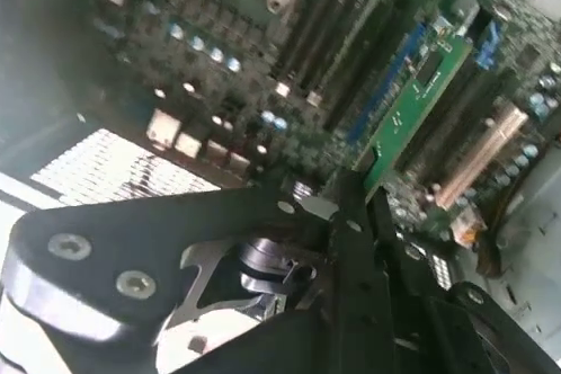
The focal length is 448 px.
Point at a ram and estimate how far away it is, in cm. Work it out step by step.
Position in the image: (419, 102)
Edges: (366, 172), (456, 37)
Size in the image = √((456 - 366)² + (172 - 37)²) = 162 px
True size ≈ 5.3 cm
Distance from the camera = focal length × true size / size in the image = 448 × 5.3 / 162 = 14.7 cm
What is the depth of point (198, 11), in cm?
28.7
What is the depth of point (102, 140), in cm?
28.8
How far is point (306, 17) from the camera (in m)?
0.284
